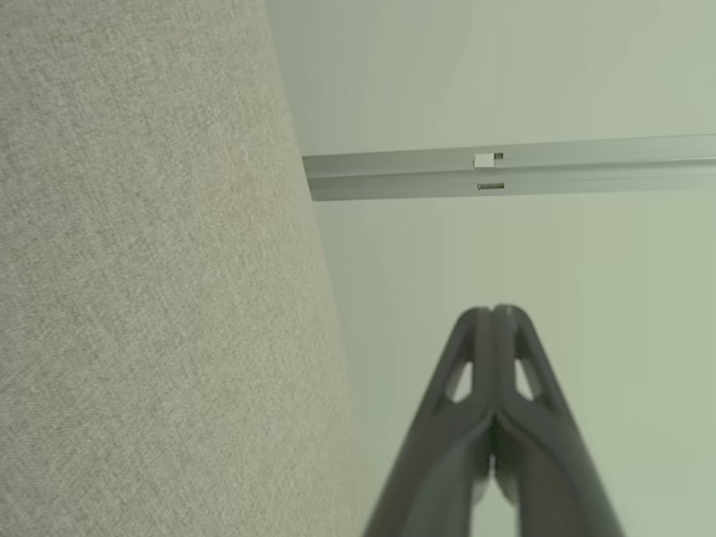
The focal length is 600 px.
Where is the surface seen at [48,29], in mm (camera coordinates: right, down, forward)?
(-97, -76, 209)

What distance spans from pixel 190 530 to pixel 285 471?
0.097 meters

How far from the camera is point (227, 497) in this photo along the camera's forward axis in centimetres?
29.6

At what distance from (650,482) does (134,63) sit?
1.056 meters

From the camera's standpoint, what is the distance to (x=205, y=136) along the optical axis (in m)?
0.298

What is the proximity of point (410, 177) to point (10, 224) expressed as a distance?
2.027 feet

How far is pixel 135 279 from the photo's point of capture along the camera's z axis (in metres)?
0.245

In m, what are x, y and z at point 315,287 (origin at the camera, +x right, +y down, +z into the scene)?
(-0.028, 0.013, 0.448)

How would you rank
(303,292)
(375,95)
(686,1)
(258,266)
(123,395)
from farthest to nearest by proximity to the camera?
(375,95) → (686,1) → (303,292) → (258,266) → (123,395)

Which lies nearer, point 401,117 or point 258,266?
point 258,266

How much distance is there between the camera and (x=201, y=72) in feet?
0.978

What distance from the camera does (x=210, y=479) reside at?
283 mm

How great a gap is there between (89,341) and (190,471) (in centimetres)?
8.2

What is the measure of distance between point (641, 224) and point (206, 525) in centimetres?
66.3

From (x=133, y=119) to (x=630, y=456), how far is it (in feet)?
3.200

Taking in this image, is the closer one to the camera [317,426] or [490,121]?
[317,426]

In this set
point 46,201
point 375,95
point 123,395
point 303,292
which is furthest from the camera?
point 375,95

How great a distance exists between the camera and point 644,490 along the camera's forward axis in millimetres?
988

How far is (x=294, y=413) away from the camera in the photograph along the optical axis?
380mm

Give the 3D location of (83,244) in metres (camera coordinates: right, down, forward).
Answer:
(-0.091, -0.008, 0.220)

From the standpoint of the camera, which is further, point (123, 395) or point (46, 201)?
point (123, 395)

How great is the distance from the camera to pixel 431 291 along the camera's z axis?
0.858 m

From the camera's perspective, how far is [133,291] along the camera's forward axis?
24.4 centimetres
